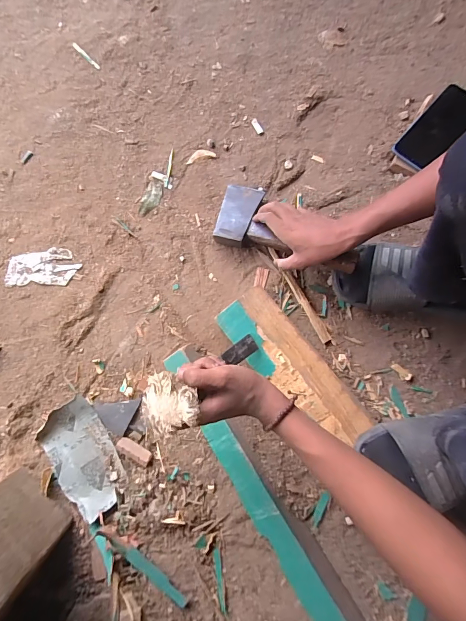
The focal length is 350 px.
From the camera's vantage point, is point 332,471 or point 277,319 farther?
point 277,319

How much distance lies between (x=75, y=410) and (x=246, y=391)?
32.8 centimetres

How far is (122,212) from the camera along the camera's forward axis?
1.964 ft

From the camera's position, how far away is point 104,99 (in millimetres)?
608

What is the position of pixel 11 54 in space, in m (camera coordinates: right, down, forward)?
(-0.449, -0.518, 0.601)

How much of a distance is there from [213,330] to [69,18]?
70.5 centimetres

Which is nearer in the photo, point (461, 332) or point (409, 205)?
point (409, 205)

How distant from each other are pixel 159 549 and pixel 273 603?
0.581 ft

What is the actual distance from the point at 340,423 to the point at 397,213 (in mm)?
302

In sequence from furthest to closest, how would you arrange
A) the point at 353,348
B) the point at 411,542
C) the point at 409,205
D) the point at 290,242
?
the point at 353,348, the point at 290,242, the point at 409,205, the point at 411,542

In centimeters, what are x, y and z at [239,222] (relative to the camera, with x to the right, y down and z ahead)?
(1.0, -15.3, 57.4)

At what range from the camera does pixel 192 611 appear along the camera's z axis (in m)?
0.56

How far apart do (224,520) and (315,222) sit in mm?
465

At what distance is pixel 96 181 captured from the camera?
0.60 meters

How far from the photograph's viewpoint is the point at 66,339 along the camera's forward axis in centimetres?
57.6

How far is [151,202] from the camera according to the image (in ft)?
1.97

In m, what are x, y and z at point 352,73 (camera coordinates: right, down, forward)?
(0.230, -0.458, 0.624)

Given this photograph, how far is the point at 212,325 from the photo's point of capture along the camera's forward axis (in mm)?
589

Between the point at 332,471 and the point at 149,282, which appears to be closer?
the point at 332,471

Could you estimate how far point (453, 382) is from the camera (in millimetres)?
597

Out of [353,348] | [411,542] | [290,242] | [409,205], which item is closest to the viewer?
[411,542]

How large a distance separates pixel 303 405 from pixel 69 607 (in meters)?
0.44

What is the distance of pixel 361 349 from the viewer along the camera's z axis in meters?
0.59
